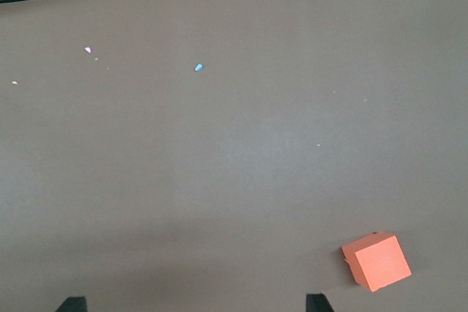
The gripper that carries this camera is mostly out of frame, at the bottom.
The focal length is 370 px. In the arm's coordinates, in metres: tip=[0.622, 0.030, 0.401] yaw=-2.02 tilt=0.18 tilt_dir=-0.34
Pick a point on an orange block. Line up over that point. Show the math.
Orange block: at (375, 256)
Where the gripper would land: (218, 221)
Offset right in the image: about 0.215 m
Offset up in the image: about -0.046 m
Image right, in the arm's axes = (cos(yaw), sin(yaw)) = (cos(-2.02), sin(-2.02)) = (-0.434, -0.901)
Image up, in the arm's axes = (-sin(yaw), cos(yaw)) = (0.901, -0.434)
Move = offset right * image right + offset up * image up = 0.215 * (-0.434, -0.901) + (-0.046) * (0.901, -0.434) = (-0.135, -0.174) m
Target = tip + move = (0.622, 0.030) + (-0.135, -0.174) = (0.487, -0.144) m
Distance to move = sqrt((-0.135)^2 + (-0.174)^2) = 0.220 m
Already lined up (within 0.02 m)? 0.220 >= 0.02, so no
